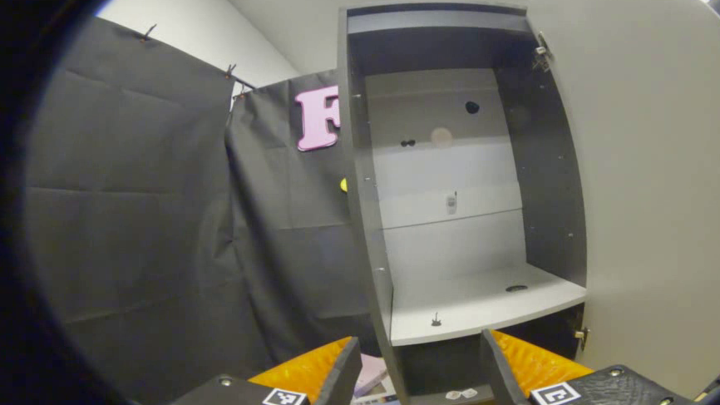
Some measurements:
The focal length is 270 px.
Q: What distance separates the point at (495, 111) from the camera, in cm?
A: 60.2 centimeters.
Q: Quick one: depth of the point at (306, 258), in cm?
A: 100.0 centimeters.
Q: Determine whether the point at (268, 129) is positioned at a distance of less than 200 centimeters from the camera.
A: Yes.
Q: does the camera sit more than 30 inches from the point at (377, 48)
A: No.
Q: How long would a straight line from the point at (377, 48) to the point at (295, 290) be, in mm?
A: 966 millimeters.
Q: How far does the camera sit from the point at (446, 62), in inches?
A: 22.1 inches.
